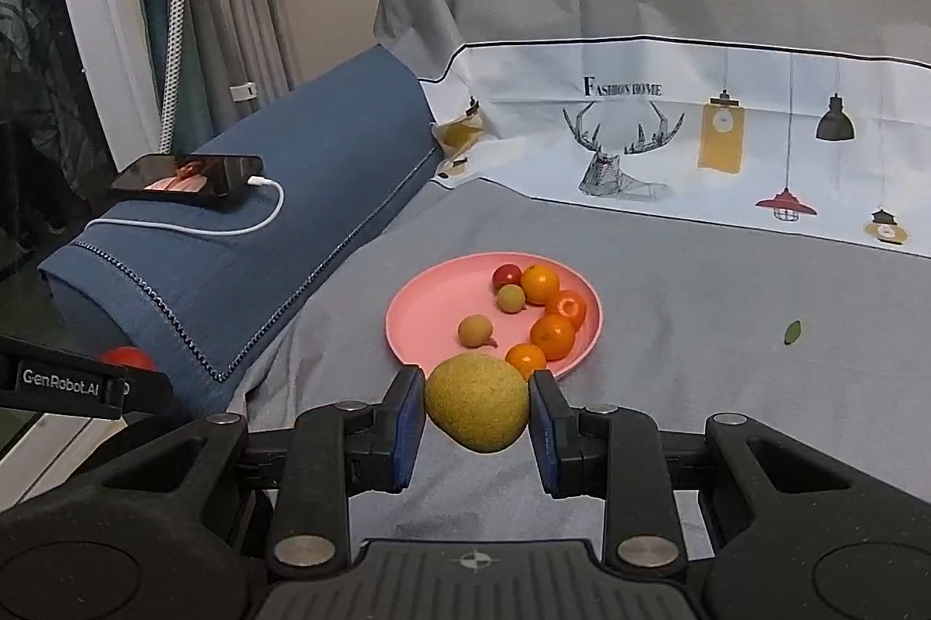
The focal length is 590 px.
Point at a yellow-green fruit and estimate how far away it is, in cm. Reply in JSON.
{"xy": [476, 396], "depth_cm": 12.8}
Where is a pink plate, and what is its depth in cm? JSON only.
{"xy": [428, 308], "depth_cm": 57.5}
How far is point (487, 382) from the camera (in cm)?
13.1
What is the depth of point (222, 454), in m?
0.077
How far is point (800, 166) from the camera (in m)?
0.710
